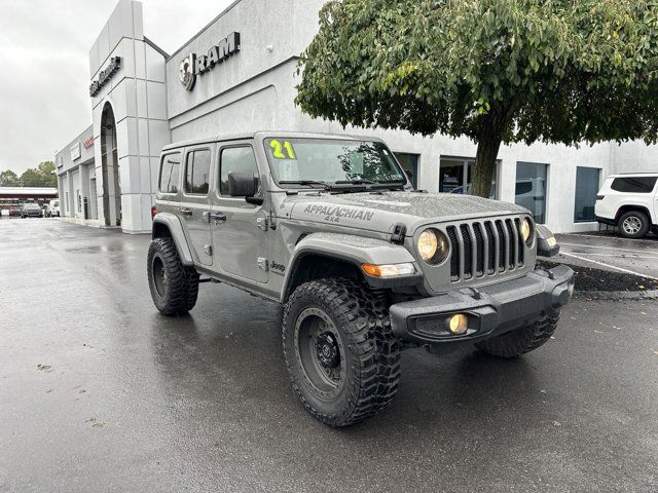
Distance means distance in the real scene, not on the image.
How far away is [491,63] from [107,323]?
5260mm

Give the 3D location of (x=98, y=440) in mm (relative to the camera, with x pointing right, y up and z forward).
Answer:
(-1436, -1205, 2955)

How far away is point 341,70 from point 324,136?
7.60 feet

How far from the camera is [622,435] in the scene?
9.73ft

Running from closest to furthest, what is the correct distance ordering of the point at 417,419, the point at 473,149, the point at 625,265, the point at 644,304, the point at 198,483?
the point at 198,483, the point at 417,419, the point at 644,304, the point at 625,265, the point at 473,149

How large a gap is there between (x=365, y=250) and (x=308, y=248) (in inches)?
19.8

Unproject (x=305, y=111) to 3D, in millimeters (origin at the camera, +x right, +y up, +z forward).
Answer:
(-359, 2096, 7367)

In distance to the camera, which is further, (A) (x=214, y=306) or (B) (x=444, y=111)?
(B) (x=444, y=111)

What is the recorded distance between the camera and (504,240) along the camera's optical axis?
327 centimetres

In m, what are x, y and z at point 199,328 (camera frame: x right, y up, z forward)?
(-1.45, -0.92, 5.34)

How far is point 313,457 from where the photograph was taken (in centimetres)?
275

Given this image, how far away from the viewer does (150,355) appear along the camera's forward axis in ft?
14.6

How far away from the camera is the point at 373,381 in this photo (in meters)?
2.80

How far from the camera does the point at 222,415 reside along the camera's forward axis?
129 inches

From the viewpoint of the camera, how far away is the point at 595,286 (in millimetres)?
7020

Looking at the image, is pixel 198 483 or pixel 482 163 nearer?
pixel 198 483

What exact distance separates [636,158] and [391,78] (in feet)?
50.8

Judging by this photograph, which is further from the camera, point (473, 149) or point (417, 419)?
point (473, 149)

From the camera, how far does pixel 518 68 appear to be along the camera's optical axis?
204 inches

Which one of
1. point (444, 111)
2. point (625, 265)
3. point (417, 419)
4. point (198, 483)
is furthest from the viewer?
point (625, 265)

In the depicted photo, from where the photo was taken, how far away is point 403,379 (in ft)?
12.7

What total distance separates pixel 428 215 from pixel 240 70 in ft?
36.8

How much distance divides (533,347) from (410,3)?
4343mm
